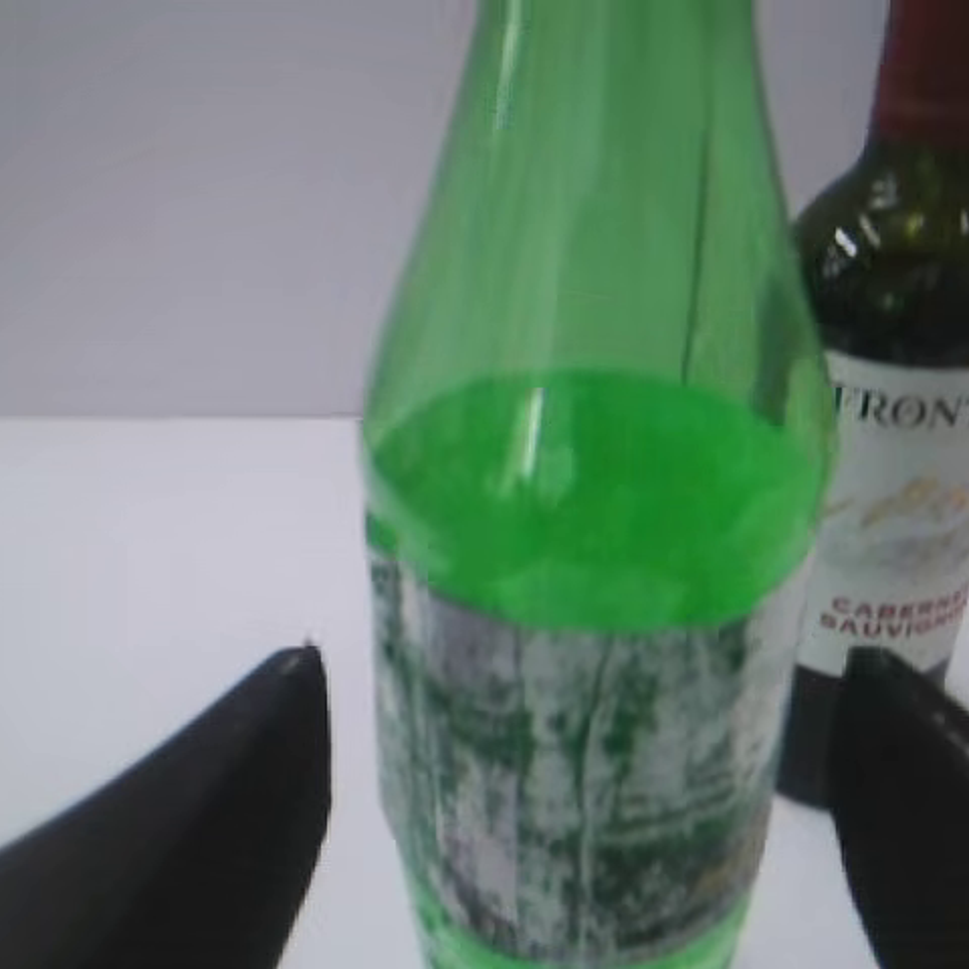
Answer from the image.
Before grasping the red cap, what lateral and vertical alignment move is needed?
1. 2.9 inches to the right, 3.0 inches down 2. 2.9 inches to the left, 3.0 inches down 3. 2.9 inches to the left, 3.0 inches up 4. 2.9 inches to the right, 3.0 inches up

4. 2.9 inches to the right, 3.0 inches up

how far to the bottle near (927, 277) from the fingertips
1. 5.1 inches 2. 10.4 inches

1. 5.1 inches

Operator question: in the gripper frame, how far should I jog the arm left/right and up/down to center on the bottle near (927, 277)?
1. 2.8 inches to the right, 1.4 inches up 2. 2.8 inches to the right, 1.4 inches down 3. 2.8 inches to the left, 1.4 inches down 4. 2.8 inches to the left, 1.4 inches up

1. 2.8 inches to the right, 1.4 inches up

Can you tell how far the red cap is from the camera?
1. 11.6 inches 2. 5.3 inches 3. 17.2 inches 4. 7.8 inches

4. 7.8 inches

